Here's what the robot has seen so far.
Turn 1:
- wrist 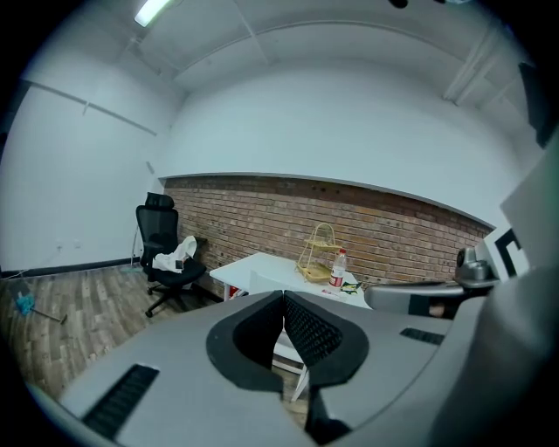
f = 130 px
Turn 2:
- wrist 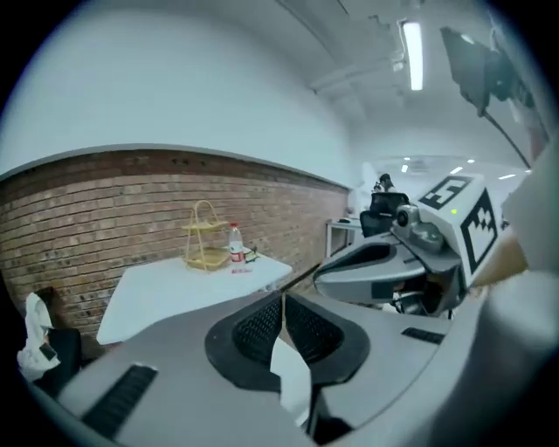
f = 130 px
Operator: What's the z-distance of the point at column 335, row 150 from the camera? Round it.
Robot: 192 cm
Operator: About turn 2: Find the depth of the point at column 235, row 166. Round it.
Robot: 95 cm
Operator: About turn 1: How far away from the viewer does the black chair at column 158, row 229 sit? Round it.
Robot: 106 cm
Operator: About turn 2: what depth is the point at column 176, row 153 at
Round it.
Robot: 64 cm
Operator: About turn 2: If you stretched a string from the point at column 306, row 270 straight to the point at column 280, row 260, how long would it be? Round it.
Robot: 60 cm
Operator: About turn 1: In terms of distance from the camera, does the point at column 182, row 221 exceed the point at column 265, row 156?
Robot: Yes
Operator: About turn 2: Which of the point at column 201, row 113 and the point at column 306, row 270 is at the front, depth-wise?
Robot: The point at column 201, row 113
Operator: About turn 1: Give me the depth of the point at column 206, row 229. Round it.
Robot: 135 cm
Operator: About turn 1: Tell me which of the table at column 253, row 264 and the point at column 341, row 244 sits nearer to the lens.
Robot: The table at column 253, row 264
